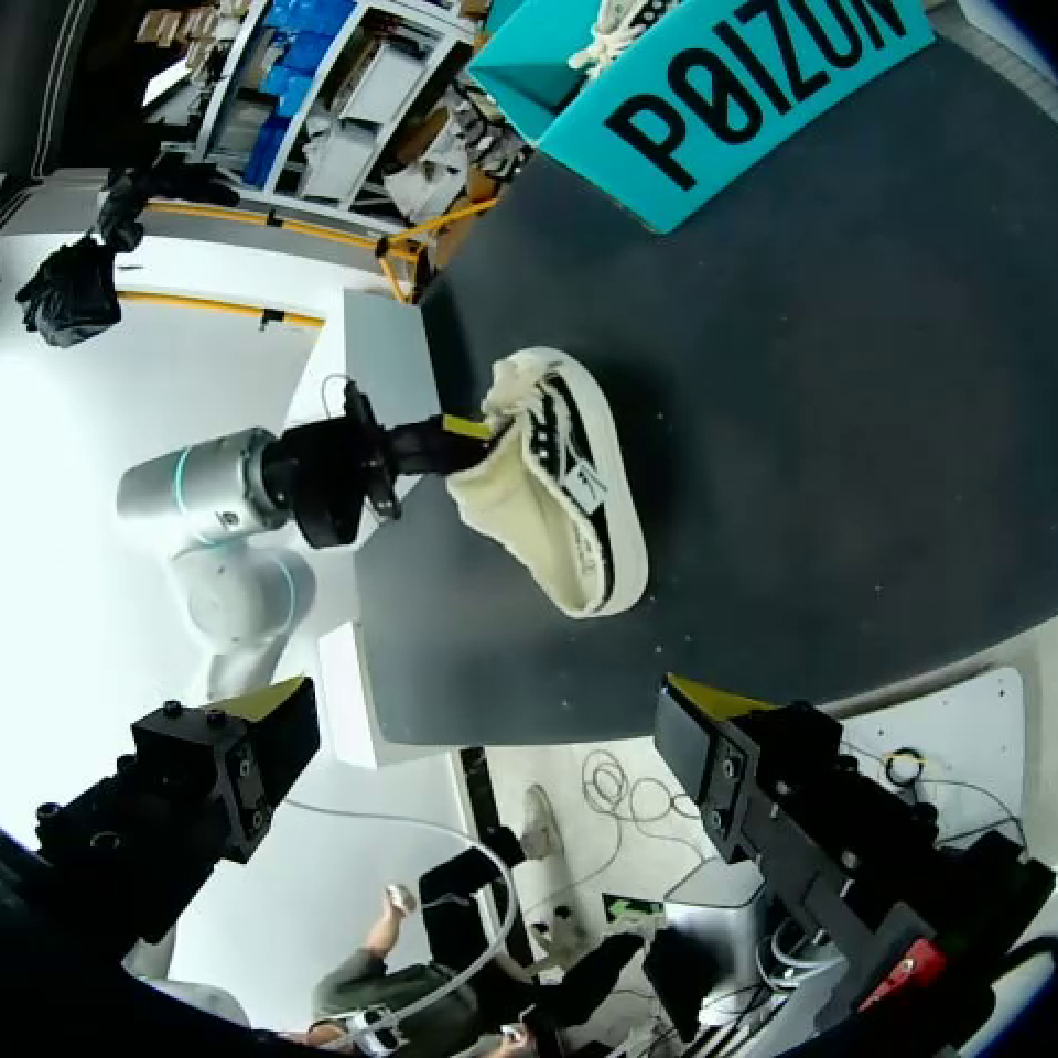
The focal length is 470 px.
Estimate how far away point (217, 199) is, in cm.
135.2
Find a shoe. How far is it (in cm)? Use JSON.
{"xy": [538, 838], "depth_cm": 141.9}
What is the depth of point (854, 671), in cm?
21.4
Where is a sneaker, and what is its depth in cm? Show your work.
Location: (563, 457)
Endpoints: (460, 511), (622, 468)
Apparent size = √((622 - 460)² + (511 - 468)²) = 168 px
True size ≈ 13.8 cm
Depth = focal length · true size / apparent size = 470 · 13.8 / 168 = 38.6 cm
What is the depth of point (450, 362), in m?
0.628
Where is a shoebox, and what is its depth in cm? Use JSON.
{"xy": [679, 144], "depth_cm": 24.2}
